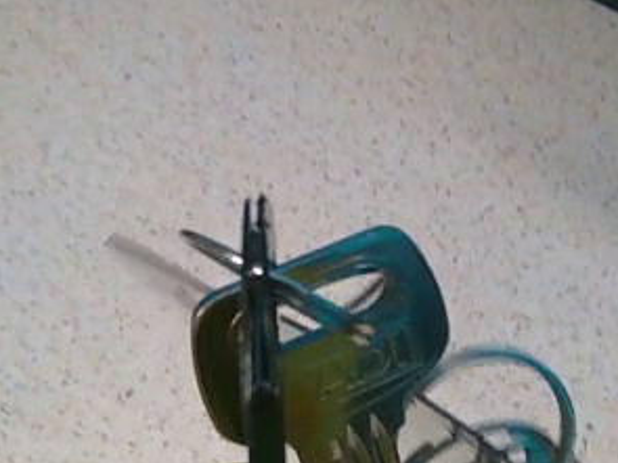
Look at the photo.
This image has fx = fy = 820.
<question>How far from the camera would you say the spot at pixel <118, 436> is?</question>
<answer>That's 46.7 centimetres.</answer>
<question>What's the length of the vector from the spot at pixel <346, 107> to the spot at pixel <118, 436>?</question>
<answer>Somewhere around 25.6 centimetres.</answer>
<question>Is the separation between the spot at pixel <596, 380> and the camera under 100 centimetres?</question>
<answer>Yes</answer>
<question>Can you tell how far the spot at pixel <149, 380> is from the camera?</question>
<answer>Estimated at 48.0 centimetres.</answer>
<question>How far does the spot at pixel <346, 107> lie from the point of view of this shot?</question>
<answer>It's roughly 55.3 centimetres from the lens.</answer>
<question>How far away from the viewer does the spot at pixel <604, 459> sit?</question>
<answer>It's roughly 43.7 centimetres from the lens.</answer>
